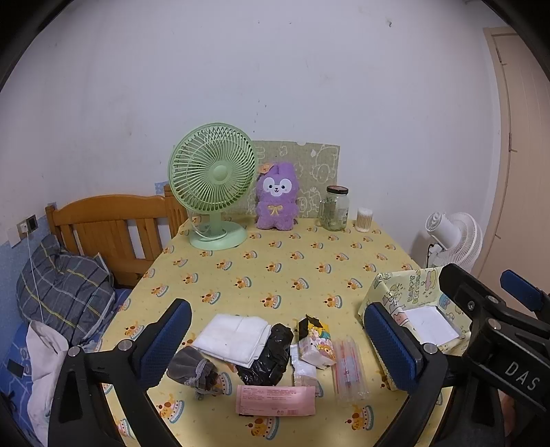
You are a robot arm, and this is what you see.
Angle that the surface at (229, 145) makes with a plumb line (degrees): 4
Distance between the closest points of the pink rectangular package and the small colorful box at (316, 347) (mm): 36
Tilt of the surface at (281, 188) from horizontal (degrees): 53
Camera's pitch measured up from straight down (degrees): 68
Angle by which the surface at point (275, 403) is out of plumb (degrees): 65
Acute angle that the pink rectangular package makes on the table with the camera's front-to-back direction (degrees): 90
